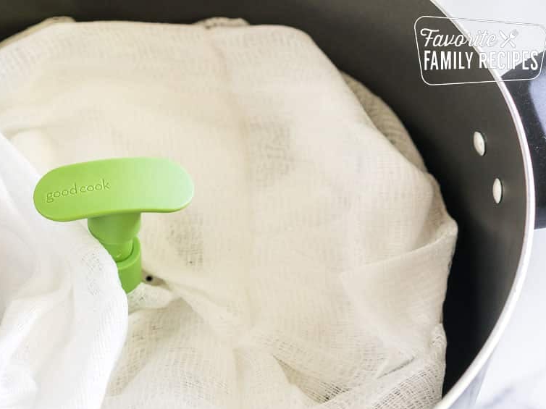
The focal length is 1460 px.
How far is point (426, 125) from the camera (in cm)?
52.9
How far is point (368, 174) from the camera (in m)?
0.503
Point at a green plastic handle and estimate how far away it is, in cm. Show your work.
Position in the image: (114, 200)
Edges: (34, 203), (190, 199)
Size in the image = sqrt((190 - 34)^2 + (203 - 199)^2) = 156 px
True size ≈ 4.9 cm
Distance = focal length * true size / size in the image = 1460 * 4.9 / 156 = 45.9 cm
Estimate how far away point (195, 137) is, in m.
0.539
